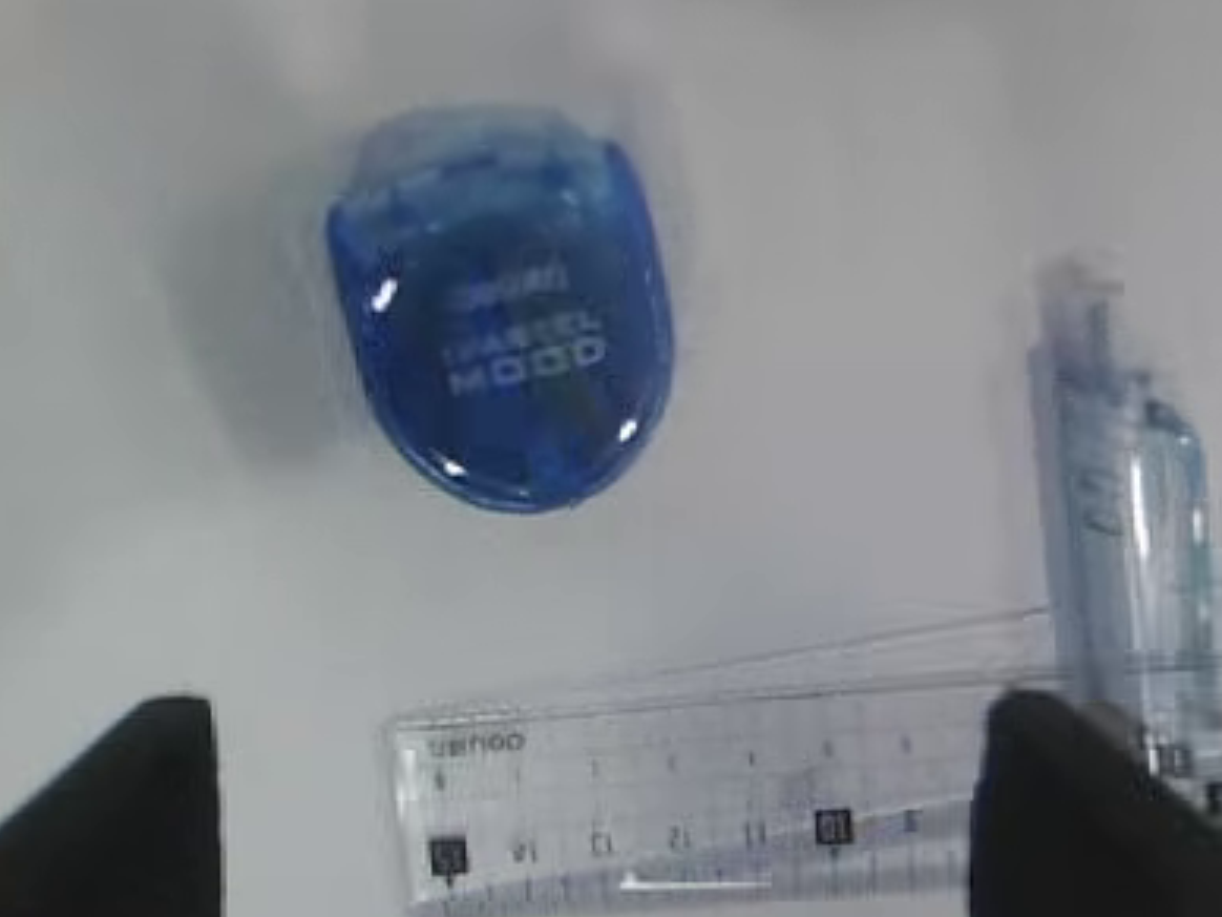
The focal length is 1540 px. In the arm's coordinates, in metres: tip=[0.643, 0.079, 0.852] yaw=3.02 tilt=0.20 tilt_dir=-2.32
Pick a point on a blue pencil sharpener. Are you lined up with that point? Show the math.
Blue pencil sharpener: pixel (496, 259)
Going straight down, the gripper lands at: (525, 528)
Gap right in the image ~ -0.005 m
Gap up in the image ~ 0.036 m
Image right, in the arm's axes = (cos(yaw), sin(yaw)) = (cos(3.02), sin(3.02)) = (-0.993, 0.121)
Image up, in the arm's axes = (-sin(yaw), cos(yaw)) = (-0.121, -0.993)
Move = gap right * image right + gap up * image up = -0.005 * (-0.993, 0.121) + 0.036 * (-0.121, -0.993) = (0.001, -0.036) m
Goal = tip + move = (0.643, 0.079) + (0.001, -0.036) = (0.644, 0.043) m
Length of the move = sqrt(0.001**2 + (-0.036)**2) = 0.036 m
Lined up (within 0.02 m)? 0.036 >= 0.02, so no
